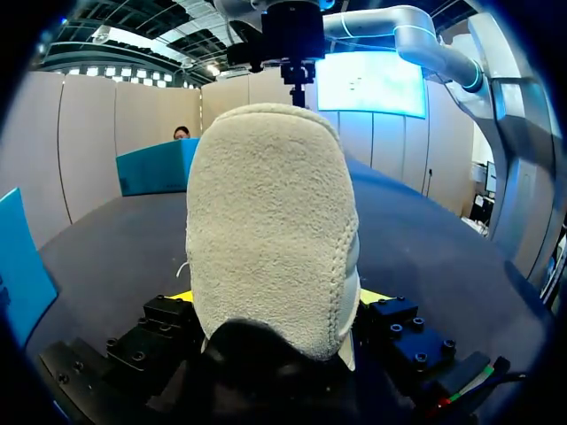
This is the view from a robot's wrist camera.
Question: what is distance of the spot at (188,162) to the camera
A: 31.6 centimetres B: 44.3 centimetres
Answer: B

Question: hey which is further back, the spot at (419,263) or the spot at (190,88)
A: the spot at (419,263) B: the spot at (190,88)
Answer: B

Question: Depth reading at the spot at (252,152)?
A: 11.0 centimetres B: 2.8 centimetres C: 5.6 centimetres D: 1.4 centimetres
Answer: C

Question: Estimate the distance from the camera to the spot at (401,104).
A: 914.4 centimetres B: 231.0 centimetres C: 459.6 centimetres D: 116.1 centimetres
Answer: D

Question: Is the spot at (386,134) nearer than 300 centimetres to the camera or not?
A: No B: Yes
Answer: B

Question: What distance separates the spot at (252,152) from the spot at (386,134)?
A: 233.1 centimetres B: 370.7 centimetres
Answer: A

